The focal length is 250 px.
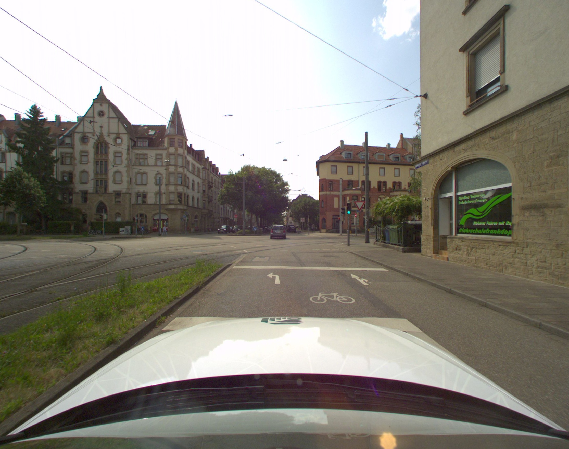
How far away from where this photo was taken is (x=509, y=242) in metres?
7.31

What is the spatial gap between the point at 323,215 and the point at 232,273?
43868 millimetres

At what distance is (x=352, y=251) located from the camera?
1415 centimetres

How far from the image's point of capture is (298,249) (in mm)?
15892

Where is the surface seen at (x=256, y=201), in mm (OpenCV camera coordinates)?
(-4986, -3974, 42669)

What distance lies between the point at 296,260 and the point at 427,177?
6.99 metres

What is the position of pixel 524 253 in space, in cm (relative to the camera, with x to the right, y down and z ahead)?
(648, 78, 690)

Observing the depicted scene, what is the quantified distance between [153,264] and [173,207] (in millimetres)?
38830

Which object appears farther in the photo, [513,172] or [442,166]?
[442,166]

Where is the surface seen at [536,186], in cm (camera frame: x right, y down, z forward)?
(651, -98, 660)

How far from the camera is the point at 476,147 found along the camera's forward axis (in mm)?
8523

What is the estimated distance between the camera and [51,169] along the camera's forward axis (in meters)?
38.2

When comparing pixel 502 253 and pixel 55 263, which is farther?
pixel 55 263

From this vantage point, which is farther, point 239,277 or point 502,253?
point 502,253

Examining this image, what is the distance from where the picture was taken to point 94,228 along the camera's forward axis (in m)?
38.5

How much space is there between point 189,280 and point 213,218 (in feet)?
215

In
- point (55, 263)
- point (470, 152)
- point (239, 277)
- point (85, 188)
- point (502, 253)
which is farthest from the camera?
point (85, 188)

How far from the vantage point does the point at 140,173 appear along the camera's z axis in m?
44.8

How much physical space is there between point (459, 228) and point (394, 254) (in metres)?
3.41

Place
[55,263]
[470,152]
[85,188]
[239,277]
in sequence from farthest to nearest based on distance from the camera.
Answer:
[85,188], [55,263], [470,152], [239,277]

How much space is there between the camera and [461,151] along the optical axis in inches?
364

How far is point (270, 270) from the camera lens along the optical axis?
8071 millimetres

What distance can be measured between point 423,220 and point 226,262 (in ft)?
29.9
